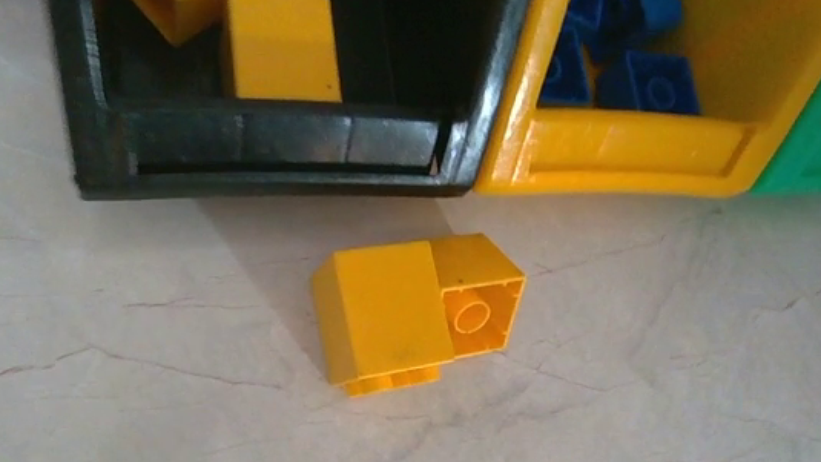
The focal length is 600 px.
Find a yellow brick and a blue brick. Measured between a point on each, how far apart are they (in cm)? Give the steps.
Yellow brick: at (278, 54), depth ≈ 18.1 cm
Blue brick: at (649, 83), depth ≈ 23.6 cm
Offset in the image plane ≈ 14.0 cm
Depth offset = 23.6 - 18.1 = 5.5 cm
Total distance = √(offset in the image plane² + depth offset²) = √(14.0² + 5.5²) = 15.0 cm
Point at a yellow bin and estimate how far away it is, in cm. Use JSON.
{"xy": [766, 26], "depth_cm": 21.3}
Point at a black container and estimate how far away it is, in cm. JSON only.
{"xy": [428, 16], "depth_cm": 19.6}
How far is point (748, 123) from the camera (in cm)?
21.8
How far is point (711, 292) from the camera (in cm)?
25.7
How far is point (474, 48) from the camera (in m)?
0.172
